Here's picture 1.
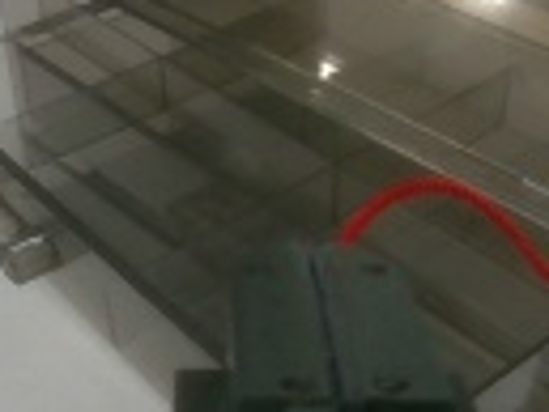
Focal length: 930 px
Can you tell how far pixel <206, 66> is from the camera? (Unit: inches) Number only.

9.8

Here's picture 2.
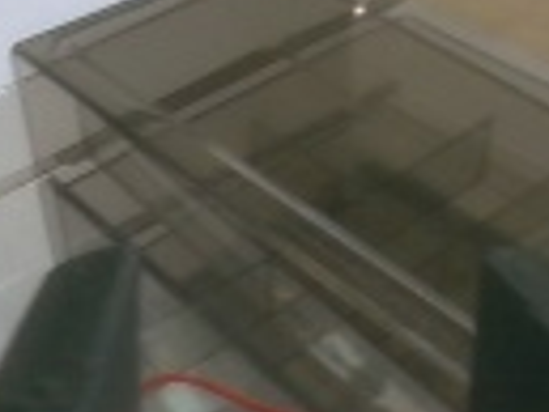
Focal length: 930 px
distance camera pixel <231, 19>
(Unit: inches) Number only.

9.6

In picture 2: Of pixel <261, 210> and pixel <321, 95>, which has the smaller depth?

pixel <261, 210>

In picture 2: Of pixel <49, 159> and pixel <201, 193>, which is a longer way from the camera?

pixel <49, 159>

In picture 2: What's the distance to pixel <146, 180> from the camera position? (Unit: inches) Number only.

7.8

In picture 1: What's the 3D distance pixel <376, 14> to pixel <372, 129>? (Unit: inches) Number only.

3.7

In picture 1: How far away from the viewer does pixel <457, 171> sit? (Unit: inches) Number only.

7.9

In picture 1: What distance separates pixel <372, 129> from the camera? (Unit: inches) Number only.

8.5

